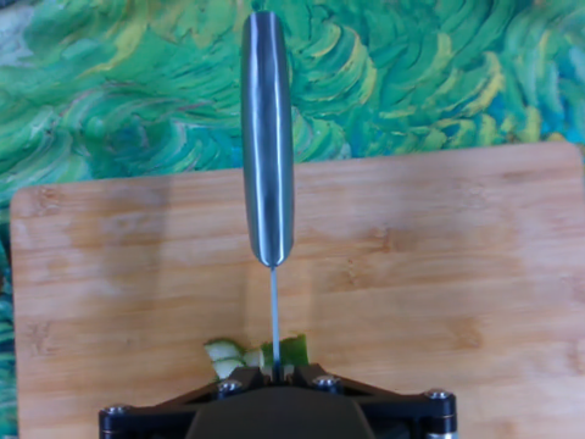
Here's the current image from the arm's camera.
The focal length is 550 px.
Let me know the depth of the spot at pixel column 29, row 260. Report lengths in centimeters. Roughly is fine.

32 centimeters

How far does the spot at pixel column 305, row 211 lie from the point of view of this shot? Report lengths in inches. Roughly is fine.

13 inches

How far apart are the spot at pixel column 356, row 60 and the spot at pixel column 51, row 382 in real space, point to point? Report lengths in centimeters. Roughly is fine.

27 centimeters

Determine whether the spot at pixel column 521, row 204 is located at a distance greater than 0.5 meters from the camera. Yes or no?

no

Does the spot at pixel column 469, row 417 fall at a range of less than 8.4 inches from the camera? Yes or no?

no

